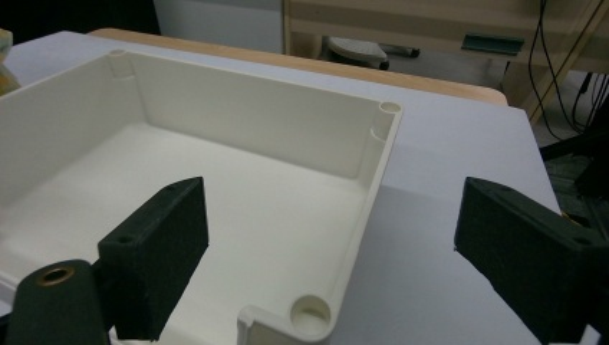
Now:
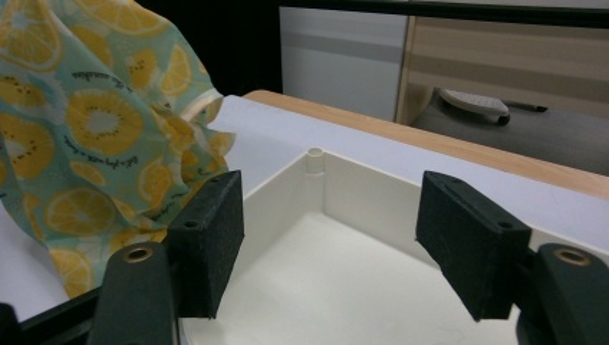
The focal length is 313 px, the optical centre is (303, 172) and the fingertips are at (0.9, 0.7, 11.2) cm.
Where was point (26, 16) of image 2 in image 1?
out of view
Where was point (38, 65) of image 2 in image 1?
out of view
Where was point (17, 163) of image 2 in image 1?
out of view
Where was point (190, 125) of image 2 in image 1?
out of view
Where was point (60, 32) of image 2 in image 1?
out of view
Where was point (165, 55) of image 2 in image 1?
out of view
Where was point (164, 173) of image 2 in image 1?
out of view
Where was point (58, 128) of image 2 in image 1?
out of view
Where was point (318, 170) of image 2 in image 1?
[126, 73]
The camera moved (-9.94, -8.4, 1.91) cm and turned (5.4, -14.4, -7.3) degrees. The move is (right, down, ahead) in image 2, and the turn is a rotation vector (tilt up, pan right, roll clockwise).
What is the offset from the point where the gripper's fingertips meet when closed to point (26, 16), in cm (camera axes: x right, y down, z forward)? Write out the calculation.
Match in image 1: out of view, so can't triangulate
Depth by eye ≈ 16.9 cm
Right of the camera ≈ -15.1 cm
Down from the camera ≈ -8.5 cm
Offset = (right, down, depth) − fingertips = (-15.1, -8.5, 16.9) − (0.9, 0.7, 11.2) = (-16.0, -9.2, 5.7) cm
If I closed now, would that point be between the fingertips? no
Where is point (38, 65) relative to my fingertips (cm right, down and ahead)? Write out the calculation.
Match in image 1: out of view, so can't triangulate
Depth by eye ≈ 17.9 cm
Right of the camera ≈ -15.3 cm
Down from the camera ≈ -6.2 cm
Offset = (right, down, depth) − fingertips = (-15.3, -6.2, 17.9) − (0.9, 0.7, 11.2) = (-16.2, -6.9, 6.7) cm
If I closed now, would that point be between the fingertips? no
